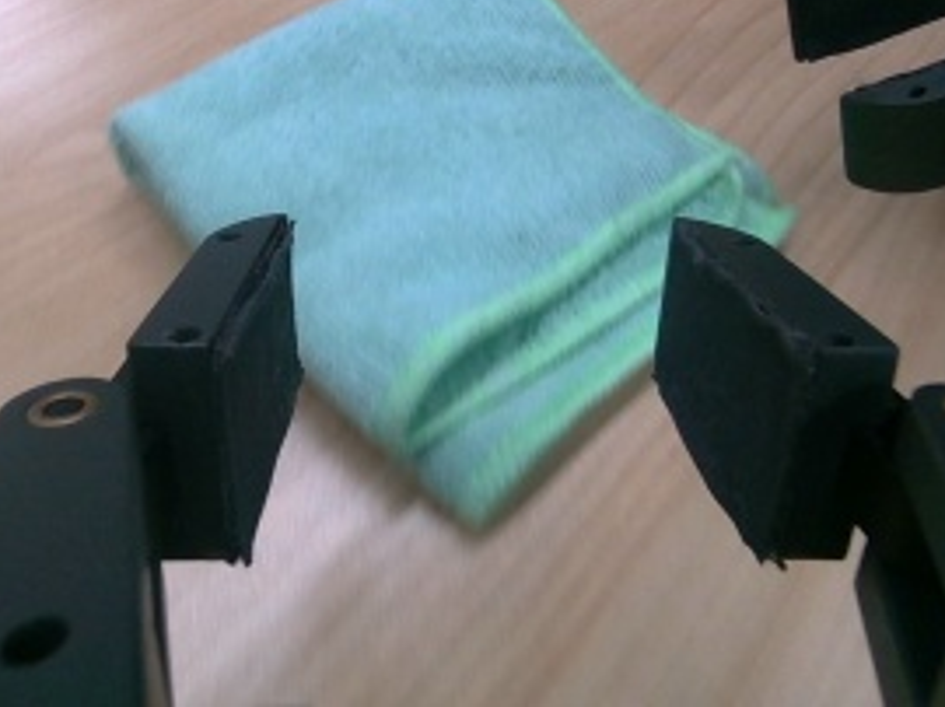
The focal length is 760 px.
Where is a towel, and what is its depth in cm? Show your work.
Position in the image: (421, 120)
Edge pixels: (287, 23), (632, 372)
Size in pixels = sqrt((632 - 287)**2 + (372 - 23)**2) = 491 px
Physical size ~ 12.5 cm
Depth = focal length * physical size / size in pixels = 760 * 12.5 / 491 = 19.3 cm
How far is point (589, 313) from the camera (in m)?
0.176
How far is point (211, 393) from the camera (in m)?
0.066
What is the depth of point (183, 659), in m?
0.141
